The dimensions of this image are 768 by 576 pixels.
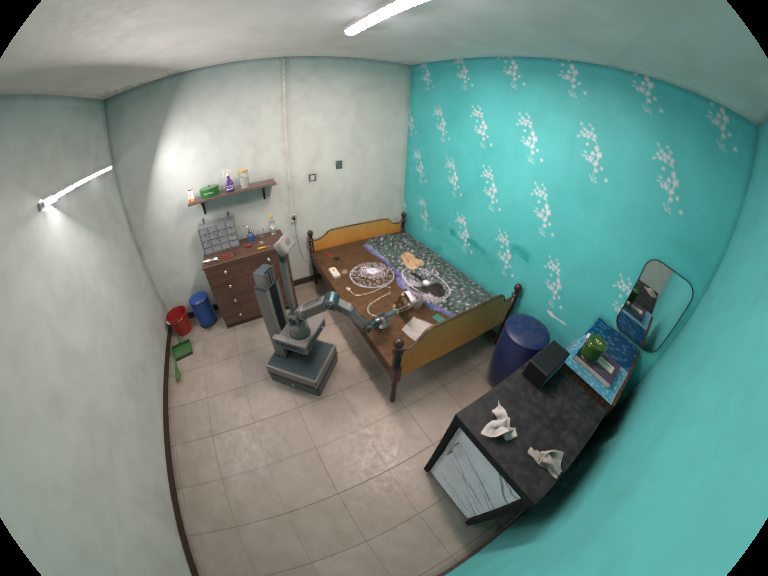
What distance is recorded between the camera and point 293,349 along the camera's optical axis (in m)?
1.908

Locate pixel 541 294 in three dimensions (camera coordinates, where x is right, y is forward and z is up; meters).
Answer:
(1.355, 2.050, -0.056)

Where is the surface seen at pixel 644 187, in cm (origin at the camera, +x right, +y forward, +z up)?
(162.8, 103.6, 62.8)

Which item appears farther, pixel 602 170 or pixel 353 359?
pixel 353 359

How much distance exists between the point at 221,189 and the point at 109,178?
122.5 centimetres

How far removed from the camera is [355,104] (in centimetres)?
244.8

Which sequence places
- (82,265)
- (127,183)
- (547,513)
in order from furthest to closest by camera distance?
(127,183), (82,265), (547,513)

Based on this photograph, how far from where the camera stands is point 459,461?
1197 millimetres

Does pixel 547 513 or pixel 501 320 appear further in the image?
pixel 501 320

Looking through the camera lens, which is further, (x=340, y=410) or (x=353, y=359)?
(x=353, y=359)

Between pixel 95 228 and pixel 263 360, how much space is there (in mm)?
1975

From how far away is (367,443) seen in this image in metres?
1.799

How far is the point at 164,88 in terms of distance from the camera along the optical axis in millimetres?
1366

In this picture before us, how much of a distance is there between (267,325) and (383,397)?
3.650 feet

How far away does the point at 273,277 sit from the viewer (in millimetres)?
1758

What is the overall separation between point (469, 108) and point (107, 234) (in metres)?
3.426

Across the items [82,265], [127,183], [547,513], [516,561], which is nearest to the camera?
[516,561]

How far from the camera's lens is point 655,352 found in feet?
3.828

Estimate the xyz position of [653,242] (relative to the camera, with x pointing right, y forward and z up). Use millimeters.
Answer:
(1713, 1084, 289)

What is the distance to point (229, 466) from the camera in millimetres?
1494

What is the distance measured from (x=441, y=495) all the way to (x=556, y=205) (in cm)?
227.4

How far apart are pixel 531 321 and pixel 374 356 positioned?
144.8cm

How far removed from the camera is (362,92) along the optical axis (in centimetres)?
239.6
